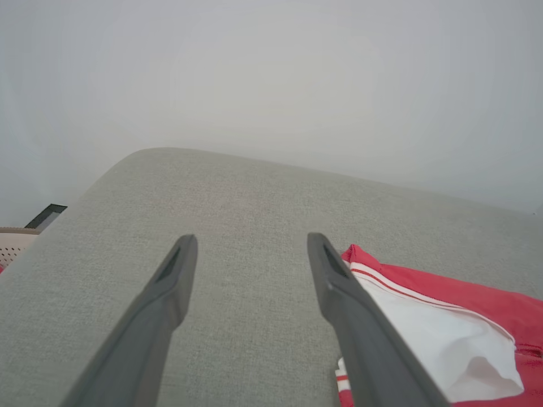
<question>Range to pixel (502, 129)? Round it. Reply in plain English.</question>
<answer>About 0.62 m from the camera.</answer>
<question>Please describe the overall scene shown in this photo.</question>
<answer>A grey, rounded-corner surface stands in front of a plain pale wall, with two dark gripper fingers reaching in from the bottom of the view. Red and white fabric lies on the right side of the surface, and part of a light-coloured, perforated object is visible at the left edge.</answer>
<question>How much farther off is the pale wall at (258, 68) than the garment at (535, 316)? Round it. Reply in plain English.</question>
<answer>The pale wall at (258, 68) is 0.27 m farther back.</answer>
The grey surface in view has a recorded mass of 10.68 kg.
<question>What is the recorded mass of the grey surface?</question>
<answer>The recorded mass of the grey surface is 10.68 kg.</answer>
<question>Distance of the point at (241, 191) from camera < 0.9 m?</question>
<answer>Yes.</answer>
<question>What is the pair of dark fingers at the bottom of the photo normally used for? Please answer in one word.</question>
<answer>Grasping</answer>
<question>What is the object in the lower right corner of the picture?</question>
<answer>It is a piece of red and white fabric.</answer>
